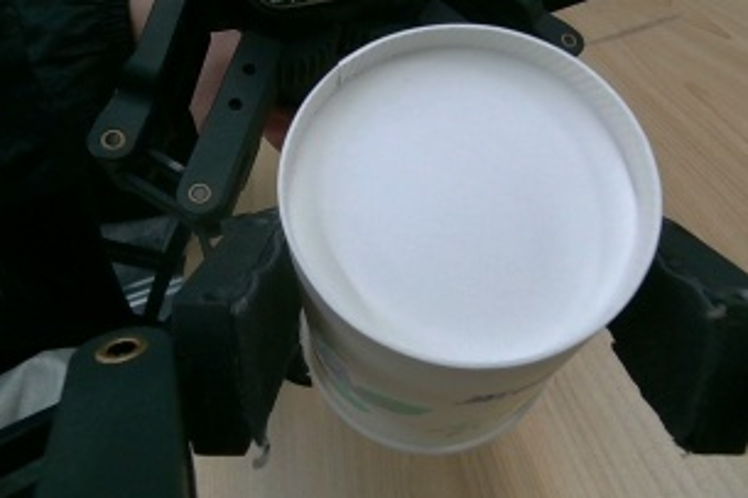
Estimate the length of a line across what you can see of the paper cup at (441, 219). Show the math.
True span ~ 5.5 cm
Endpoints: (309, 96), (577, 346)
Span in the image = sqrt((577 - 309)**2 + (346 - 96)**2) = 367 px
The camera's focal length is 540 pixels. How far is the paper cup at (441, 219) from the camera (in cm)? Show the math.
Distance = focal length * true span / span in the image = 540 * 5.5 / 367 = 8.1 cm
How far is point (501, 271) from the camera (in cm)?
7.8
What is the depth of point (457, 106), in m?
0.089
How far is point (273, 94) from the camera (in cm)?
13.6
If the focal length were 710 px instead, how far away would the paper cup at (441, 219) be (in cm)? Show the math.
Distance = focal length * true span / span in the image = 710 * 5.5 / 367 = 10.6 cm
